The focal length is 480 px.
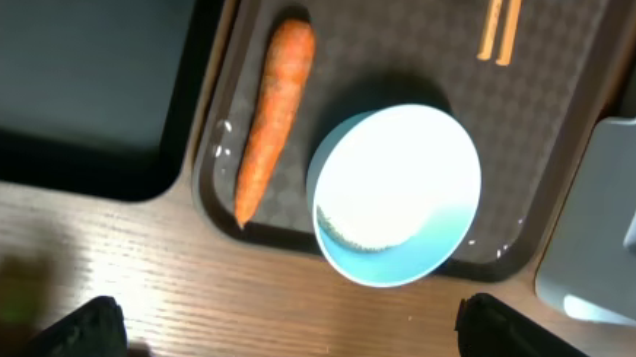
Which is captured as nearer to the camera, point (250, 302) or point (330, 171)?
point (330, 171)

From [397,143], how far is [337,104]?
0.161ft

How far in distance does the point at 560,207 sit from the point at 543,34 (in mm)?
156

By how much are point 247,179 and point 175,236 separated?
0.061 metres

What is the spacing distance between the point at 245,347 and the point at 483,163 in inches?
8.99

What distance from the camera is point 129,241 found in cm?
29.2

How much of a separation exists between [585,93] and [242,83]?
0.286 metres

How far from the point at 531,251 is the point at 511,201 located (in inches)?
1.85

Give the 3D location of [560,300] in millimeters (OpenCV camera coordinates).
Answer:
(207, 105, 424)

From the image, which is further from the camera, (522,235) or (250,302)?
(522,235)

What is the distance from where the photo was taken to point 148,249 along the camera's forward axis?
11.77 inches

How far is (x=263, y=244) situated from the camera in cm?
31.8

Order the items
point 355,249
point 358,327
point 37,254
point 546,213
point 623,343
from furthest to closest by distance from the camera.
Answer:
point 623,343, point 546,213, point 358,327, point 355,249, point 37,254

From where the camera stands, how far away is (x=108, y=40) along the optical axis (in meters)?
0.255

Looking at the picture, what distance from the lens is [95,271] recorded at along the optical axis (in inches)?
11.41

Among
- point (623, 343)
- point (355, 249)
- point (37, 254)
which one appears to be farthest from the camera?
point (623, 343)

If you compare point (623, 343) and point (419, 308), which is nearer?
point (419, 308)

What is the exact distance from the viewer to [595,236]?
402 millimetres

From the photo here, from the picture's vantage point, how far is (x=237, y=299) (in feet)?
1.096

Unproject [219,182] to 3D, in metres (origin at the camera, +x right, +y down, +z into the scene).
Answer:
(-0.064, 0.003, 0.303)

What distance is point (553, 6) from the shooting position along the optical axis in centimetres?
36.4

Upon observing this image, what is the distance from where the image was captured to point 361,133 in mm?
311

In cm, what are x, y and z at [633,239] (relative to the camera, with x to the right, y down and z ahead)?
(24.3, 4.7, 38.1)
